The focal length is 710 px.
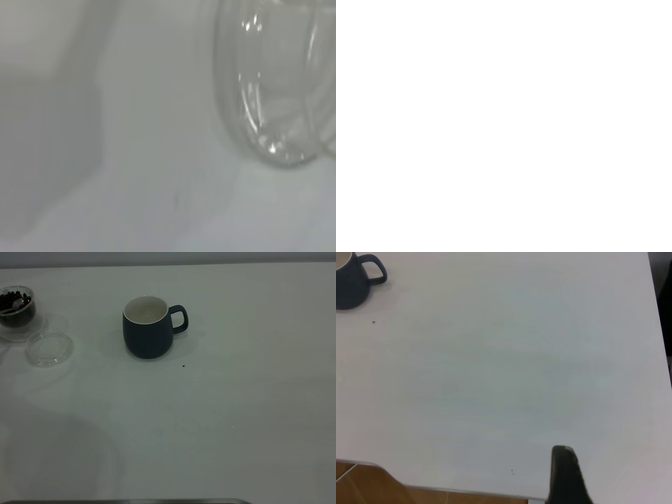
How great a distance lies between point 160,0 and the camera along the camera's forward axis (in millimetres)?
181

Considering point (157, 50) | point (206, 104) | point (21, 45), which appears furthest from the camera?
point (206, 104)

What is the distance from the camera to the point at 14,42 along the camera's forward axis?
0.154 metres

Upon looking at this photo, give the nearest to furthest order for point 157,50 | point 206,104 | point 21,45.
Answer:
1. point 21,45
2. point 157,50
3. point 206,104

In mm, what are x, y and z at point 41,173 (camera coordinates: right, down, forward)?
(-29, 11, 168)

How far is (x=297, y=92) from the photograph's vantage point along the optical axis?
24.0 cm

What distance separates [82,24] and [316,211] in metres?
0.146

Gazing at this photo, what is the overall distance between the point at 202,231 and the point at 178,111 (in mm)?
44

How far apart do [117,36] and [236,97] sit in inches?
2.12

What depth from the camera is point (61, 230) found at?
17.7 centimetres

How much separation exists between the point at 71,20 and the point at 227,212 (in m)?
0.092

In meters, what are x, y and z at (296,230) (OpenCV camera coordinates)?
(0.049, 0.040, 0.266)

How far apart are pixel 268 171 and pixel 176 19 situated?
0.076 metres

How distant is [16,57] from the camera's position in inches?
6.09

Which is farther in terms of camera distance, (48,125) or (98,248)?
(98,248)

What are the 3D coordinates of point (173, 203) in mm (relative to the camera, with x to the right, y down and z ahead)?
(1, 22, 206)

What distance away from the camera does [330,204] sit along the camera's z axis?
283mm

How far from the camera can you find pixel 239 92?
0.708 ft

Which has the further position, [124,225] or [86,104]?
[124,225]

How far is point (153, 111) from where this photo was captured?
0.190 m

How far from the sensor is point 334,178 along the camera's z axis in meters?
0.279

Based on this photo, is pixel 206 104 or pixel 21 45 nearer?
pixel 21 45

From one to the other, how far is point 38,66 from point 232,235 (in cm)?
10.2
